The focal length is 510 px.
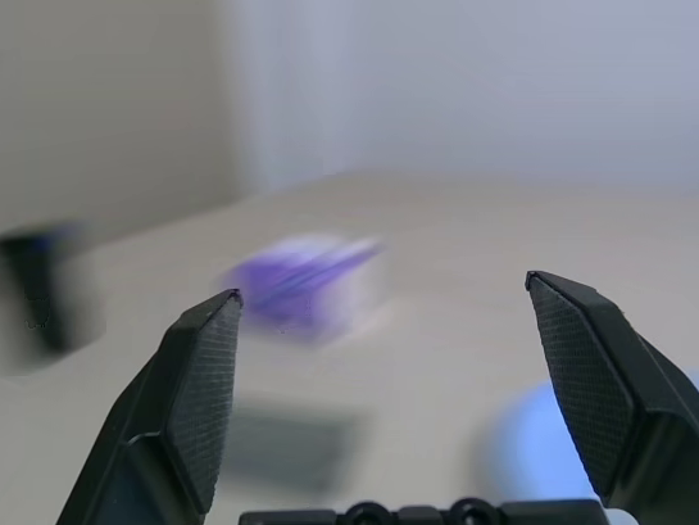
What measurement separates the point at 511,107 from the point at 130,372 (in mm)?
841

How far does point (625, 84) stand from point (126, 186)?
1.058 m

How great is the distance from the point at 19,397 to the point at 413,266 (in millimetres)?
449

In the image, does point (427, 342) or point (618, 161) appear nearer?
point (427, 342)

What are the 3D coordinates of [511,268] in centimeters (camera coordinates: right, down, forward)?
(20.2, 0.8, 63.3)

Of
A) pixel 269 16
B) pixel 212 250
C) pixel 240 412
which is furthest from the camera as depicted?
pixel 269 16

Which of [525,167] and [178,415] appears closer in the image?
[178,415]

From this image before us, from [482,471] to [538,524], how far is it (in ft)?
0.971

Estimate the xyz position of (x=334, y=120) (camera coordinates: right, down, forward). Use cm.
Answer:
(-3.8, -34.5, 122.7)

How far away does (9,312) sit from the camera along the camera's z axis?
463mm

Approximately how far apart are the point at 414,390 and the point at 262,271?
195 millimetres

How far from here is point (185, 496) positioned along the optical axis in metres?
0.089

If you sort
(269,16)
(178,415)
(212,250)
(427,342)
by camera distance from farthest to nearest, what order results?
(269,16) > (212,250) > (427,342) > (178,415)

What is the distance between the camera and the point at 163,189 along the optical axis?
1.258m

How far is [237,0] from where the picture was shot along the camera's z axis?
1.241 metres

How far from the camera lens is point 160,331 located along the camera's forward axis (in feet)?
1.723

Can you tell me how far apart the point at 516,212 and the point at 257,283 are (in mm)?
519

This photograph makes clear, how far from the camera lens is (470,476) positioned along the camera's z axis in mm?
325

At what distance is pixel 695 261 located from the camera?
0.627 meters

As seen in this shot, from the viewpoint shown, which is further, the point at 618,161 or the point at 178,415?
the point at 618,161

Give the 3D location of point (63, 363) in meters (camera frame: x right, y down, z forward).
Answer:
(-0.276, 0.098, 0.477)

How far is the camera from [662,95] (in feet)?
2.760

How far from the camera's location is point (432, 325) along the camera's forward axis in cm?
51.3
